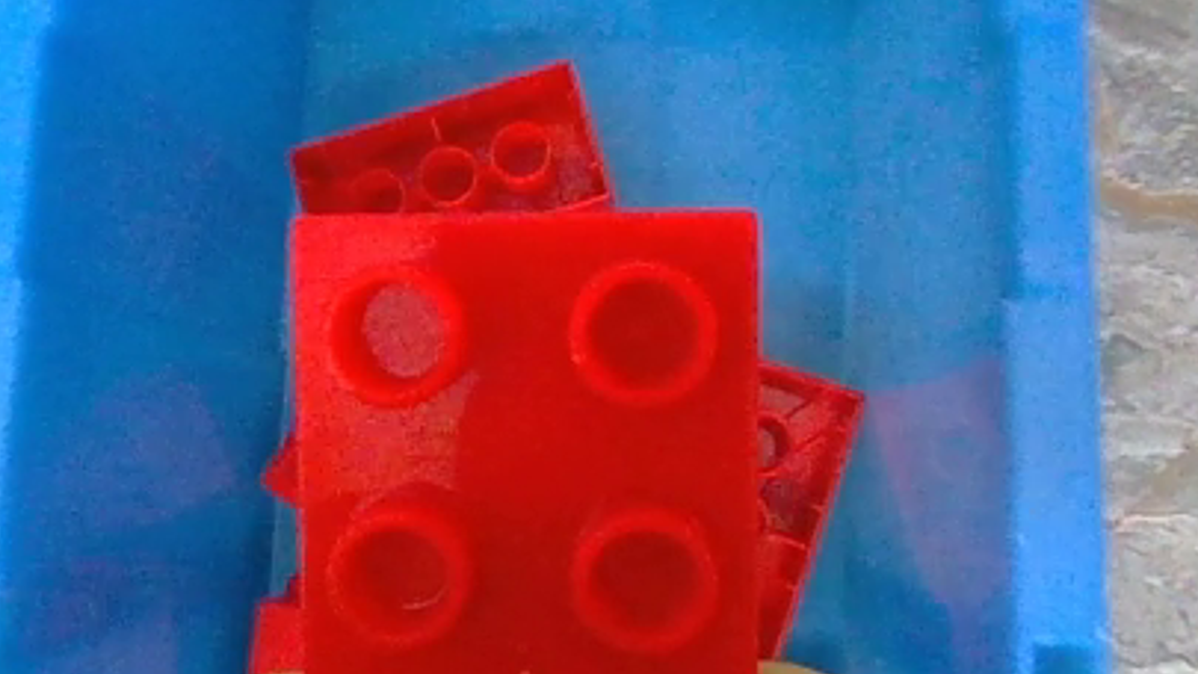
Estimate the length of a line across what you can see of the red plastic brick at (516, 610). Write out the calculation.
Real size ≈ 2.9 cm
Edges: (306, 612), (756, 608)
Apparent size = √((756 - 306)² + (612 - 608)²) = 450 px
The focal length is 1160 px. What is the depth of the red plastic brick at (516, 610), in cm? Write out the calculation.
Distance from the camera = focal length × real size / apparent size = 1160 × 2.9 / 450 = 7.5 cm
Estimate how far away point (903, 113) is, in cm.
20.8
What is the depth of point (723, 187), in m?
0.255
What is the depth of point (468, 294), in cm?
7.4
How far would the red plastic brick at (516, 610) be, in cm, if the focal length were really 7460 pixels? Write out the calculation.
Distance from the camera = focal length × real size / apparent size = 7460 × 2.9 / 450 = 48.1 cm
